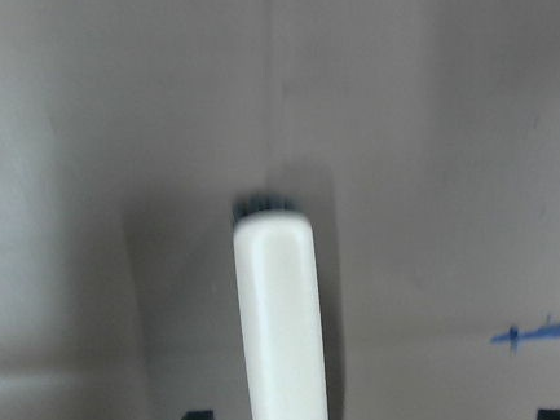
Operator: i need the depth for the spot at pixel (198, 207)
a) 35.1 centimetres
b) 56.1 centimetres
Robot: a) 35.1 centimetres
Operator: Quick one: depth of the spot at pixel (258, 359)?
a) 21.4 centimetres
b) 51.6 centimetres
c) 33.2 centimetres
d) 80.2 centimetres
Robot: c) 33.2 centimetres
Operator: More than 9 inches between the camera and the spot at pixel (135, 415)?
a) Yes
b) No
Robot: a) Yes
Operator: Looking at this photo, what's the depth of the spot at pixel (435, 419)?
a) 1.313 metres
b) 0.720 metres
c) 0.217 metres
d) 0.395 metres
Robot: d) 0.395 metres
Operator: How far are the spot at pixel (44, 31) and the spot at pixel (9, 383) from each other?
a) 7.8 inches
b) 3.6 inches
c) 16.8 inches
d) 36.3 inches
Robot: a) 7.8 inches
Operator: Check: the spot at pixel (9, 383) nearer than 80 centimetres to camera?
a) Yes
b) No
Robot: a) Yes
